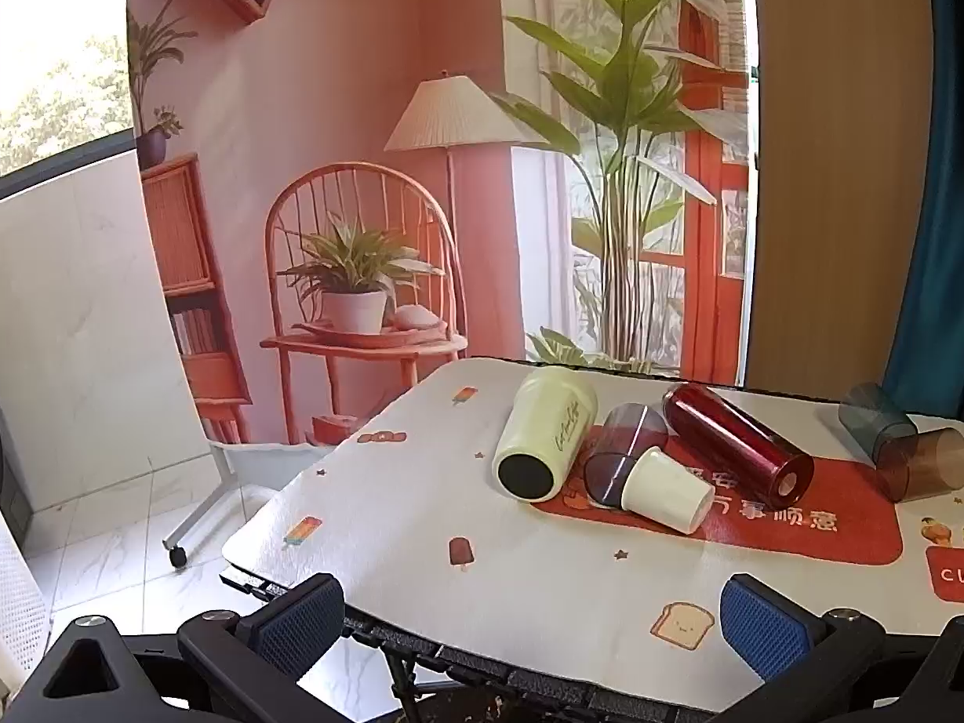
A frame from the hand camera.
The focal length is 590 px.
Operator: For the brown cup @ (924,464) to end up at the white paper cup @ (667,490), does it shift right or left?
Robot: Left
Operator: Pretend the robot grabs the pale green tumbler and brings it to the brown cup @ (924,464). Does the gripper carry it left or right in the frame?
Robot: Right
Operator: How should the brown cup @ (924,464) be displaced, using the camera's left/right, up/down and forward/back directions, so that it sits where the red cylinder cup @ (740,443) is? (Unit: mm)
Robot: 184 mm to the left; 21 mm up; 56 mm forward
